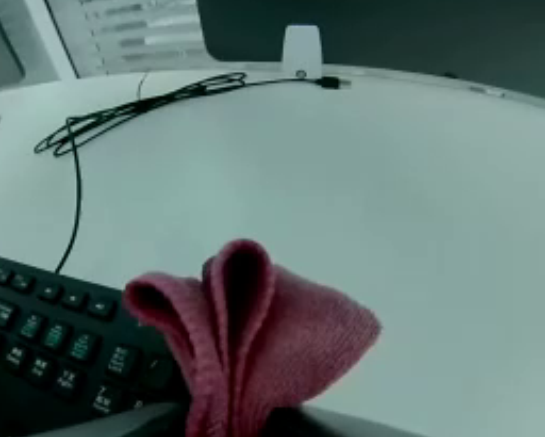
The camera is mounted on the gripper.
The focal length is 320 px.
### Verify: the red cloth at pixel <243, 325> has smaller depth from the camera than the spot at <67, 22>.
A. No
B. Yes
B

